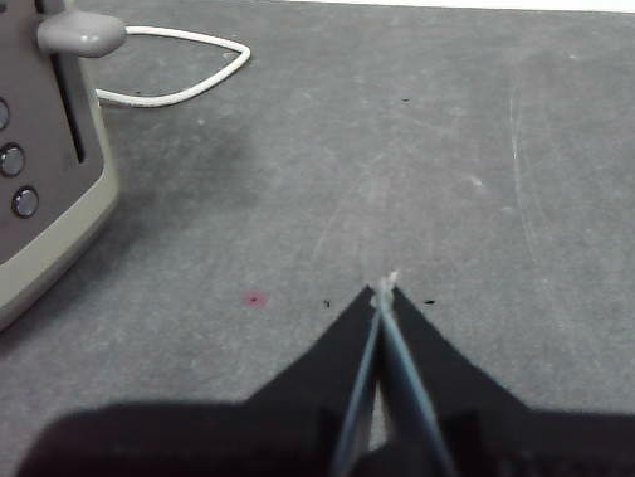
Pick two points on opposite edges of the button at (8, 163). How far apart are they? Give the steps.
Actual span ≈ 1.3 cm
Edge pixels: (3, 174), (17, 146)
Apparent span = √((17 - 3)² + (174 - 146)²) = 31 px
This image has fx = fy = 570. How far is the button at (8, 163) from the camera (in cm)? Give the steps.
Depth = focal length × actual span / apparent span = 570 × 1.3 / 31 = 23.9 cm
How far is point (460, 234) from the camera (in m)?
0.339
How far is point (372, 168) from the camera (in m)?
0.397
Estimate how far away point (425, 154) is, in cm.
41.6
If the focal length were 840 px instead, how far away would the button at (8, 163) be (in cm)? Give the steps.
Depth = focal length × actual span / apparent span = 840 × 1.3 / 31 = 35.2 cm
